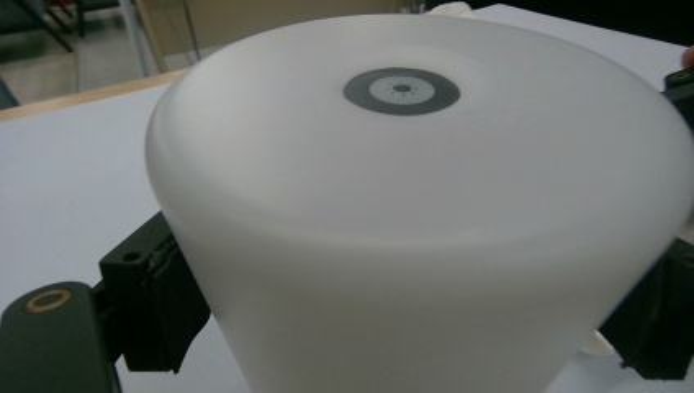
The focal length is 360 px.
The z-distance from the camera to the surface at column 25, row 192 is 232 mm.
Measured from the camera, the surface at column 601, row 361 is 141 mm away.
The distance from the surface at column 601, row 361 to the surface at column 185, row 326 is 157 mm.
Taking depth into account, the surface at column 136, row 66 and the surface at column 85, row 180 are 2508 mm apart.
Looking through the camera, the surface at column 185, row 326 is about 78 mm away.
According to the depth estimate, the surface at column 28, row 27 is 2412 mm from the camera.
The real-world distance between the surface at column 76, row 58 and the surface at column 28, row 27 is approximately 350 mm.
